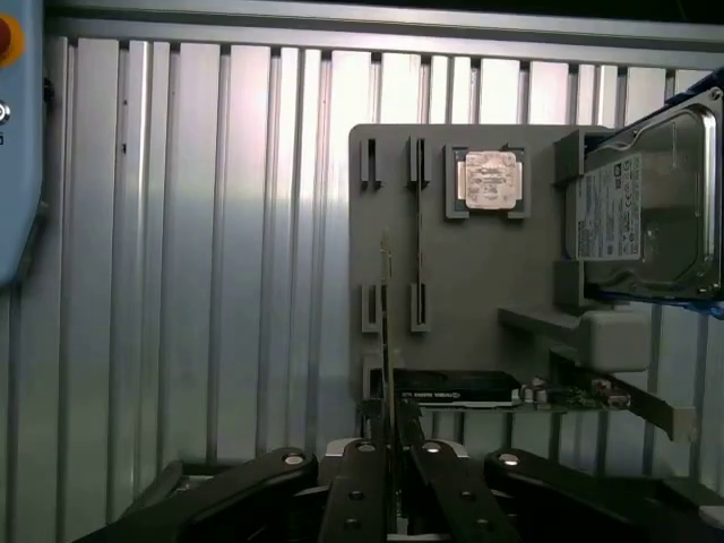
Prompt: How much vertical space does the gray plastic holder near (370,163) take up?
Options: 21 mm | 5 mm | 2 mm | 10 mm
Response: 21 mm

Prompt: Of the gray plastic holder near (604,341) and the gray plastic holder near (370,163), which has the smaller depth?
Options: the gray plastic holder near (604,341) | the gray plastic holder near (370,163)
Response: the gray plastic holder near (604,341)

